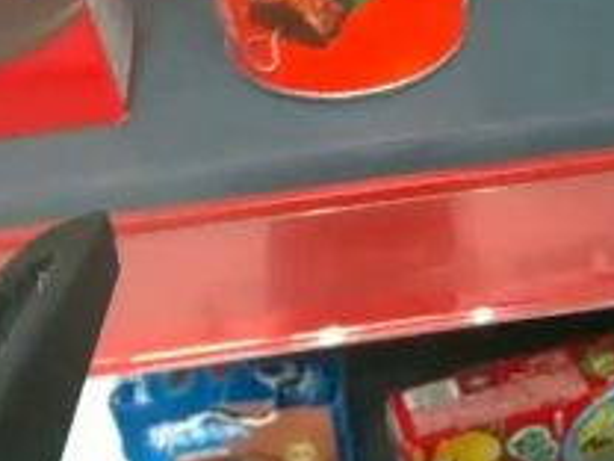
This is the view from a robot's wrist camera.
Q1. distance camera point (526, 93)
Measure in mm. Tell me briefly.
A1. From where the picture was taken, point (526, 93) is about 235 mm away.

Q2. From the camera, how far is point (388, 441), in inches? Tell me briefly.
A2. The depth of point (388, 441) is 24.3 in.

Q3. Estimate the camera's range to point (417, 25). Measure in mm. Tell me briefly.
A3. The distance between the lens and point (417, 25) is 236 mm.

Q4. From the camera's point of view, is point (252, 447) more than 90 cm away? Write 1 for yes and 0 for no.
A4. 0

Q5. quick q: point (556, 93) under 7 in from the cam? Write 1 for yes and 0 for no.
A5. 0

